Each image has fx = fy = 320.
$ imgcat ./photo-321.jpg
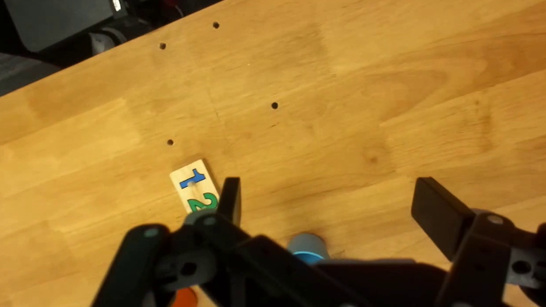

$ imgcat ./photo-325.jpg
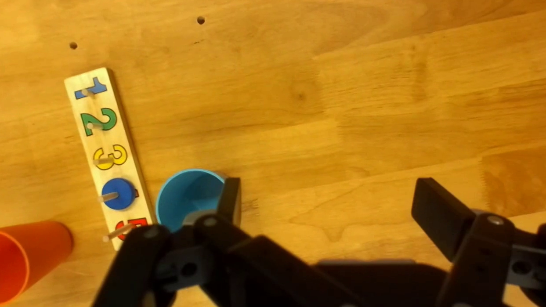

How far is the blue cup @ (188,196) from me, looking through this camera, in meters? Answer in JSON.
{"result_m": 0.378}
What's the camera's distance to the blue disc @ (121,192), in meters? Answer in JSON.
{"result_m": 0.381}
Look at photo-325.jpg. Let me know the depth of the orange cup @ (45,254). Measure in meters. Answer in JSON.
{"result_m": 0.341}
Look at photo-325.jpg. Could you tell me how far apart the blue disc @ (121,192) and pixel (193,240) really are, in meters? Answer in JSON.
{"result_m": 0.311}
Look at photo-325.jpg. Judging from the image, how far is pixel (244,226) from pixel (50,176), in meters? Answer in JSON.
{"result_m": 0.251}
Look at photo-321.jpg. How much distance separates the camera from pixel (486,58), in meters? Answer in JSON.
{"result_m": 0.387}
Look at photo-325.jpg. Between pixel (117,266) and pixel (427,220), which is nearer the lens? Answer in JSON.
{"result": "pixel (117,266)"}
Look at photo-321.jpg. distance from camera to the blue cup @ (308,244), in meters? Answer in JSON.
{"result_m": 0.396}
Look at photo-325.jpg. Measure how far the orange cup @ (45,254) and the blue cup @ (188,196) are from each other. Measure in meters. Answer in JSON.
{"result_m": 0.157}
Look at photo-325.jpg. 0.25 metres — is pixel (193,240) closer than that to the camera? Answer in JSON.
{"result": true}
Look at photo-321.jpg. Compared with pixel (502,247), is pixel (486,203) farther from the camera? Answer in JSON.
{"result": true}
